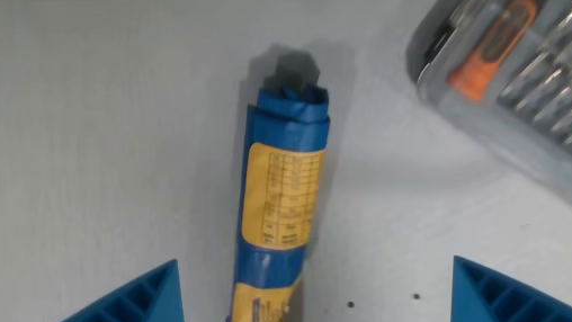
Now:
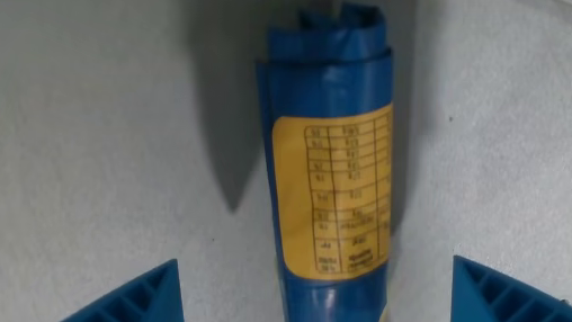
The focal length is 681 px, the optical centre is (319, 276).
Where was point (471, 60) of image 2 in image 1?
[380, 130]
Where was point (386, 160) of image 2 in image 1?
[316, 182]
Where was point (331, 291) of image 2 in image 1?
[267, 255]
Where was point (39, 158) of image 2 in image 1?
[93, 134]
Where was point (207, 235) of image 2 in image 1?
[193, 206]
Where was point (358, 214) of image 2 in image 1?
[293, 211]
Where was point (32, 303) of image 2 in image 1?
[63, 228]
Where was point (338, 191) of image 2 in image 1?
[283, 195]
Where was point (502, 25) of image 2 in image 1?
[402, 114]
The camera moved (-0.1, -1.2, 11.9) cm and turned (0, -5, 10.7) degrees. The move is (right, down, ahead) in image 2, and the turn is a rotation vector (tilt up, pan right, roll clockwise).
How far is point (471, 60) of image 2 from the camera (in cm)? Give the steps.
Match in image 1: (380, 130)
Lens distortion: small
Corrected for the turn = (380, 130) rotated by (0, 5, -10.7) degrees = (412, 114)
Parallax in x = 412 − 471 = -59 px
Pixels from centre = 412 − 319 = 93 px
Depth = (focal length × move right − pixels from centre × move ahead) / parallax = (681 × (-0.1) − 93 × 11.9) / (-59) = (-68.1 − 1106.7) / (-59) = -1174.8 / (-59) = 19.9 cm
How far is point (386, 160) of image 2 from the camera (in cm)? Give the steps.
Match in image 1: (316, 182)
Lens distortion: small
Corrected for the turn = (316, 182) rotated by (0, 5, -10.7) degrees = (358, 178)
Parallax in x = 358 − 386 = -28 px
Pixels from centre = 358 − 319 = 39 px
Depth = (focal length × move right − pixels from centre × move ahead) / parallax = (681 × (-0.1) − 39 × 11.9) / (-28) = (-68.1 − 464.1) / (-28) = -532.2 / (-28) = 19.0 cm
